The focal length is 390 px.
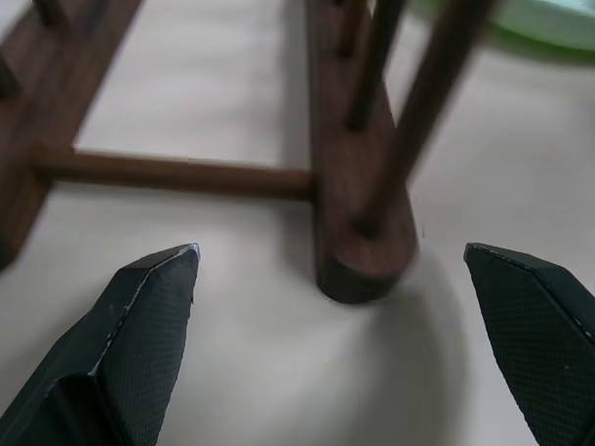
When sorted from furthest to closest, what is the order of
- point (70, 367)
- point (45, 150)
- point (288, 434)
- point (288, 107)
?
point (288, 107) → point (45, 150) → point (288, 434) → point (70, 367)

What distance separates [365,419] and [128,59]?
0.16 meters

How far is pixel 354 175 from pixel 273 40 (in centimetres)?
10.2

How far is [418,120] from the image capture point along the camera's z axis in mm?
68

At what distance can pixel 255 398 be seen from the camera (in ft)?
0.29

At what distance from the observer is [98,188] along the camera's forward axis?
117 millimetres

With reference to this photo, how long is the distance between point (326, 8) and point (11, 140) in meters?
0.11

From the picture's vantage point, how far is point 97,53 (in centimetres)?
14.4

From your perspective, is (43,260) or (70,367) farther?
(43,260)

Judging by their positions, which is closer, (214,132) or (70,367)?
(70,367)

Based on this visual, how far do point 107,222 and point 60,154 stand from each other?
2.7 centimetres

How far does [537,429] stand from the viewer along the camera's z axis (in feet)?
0.24

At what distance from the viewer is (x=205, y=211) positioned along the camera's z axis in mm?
116

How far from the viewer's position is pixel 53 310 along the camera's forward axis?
9.5 cm

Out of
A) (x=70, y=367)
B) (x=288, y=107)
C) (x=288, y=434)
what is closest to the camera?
(x=70, y=367)

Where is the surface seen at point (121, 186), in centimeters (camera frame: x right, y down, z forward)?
(-5.4, -1.1, 11.8)

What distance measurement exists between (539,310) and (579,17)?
0.507 ft

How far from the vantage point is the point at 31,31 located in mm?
132

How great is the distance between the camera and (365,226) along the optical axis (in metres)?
0.09

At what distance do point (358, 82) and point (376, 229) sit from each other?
41 mm

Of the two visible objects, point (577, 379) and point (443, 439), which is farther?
point (443, 439)

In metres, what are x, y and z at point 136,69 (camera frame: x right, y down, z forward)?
(-0.064, -0.061, 0.153)

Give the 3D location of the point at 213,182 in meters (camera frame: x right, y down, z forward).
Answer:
(-0.025, -0.012, 0.117)
